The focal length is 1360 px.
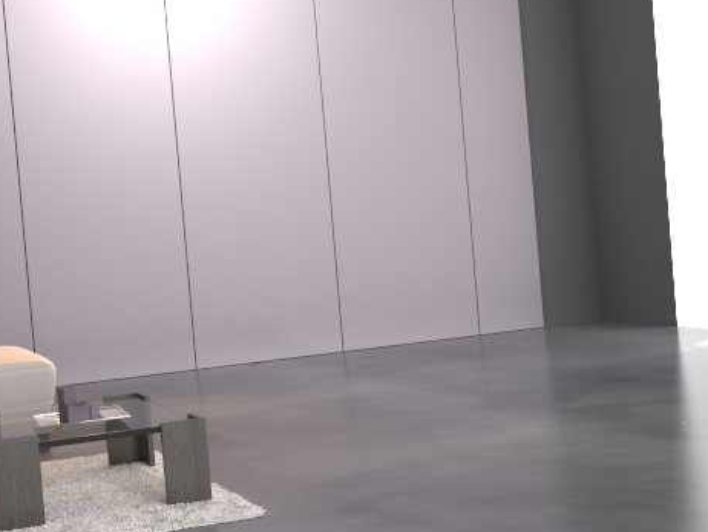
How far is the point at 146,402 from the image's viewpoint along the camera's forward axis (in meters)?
5.02

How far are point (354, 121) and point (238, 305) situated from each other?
144cm

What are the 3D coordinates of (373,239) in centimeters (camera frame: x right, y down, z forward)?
(12, -17, 895)

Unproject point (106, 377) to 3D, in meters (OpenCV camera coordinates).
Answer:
(-1.52, 0.69, 8.27)

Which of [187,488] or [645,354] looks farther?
[645,354]

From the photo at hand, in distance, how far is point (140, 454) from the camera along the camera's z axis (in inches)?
207

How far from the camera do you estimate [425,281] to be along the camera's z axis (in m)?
9.10

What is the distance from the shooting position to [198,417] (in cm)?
445

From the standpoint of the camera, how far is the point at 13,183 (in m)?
8.04

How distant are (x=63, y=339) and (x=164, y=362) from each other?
653 mm

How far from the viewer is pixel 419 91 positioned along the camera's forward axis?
29.8ft

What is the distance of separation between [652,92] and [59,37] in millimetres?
3783

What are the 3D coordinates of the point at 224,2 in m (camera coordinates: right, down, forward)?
(-0.82, -1.67, 8.54)

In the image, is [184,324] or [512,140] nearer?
[184,324]

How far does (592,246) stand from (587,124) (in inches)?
33.3

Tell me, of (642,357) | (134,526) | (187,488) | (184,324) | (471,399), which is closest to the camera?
(134,526)

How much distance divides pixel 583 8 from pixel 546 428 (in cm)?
484

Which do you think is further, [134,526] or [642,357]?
[642,357]

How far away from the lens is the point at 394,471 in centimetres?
476

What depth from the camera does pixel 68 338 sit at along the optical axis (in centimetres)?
818

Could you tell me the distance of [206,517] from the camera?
4.16 meters

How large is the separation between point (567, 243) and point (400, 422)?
4.02m

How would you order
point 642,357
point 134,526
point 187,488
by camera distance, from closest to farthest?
point 134,526 → point 187,488 → point 642,357
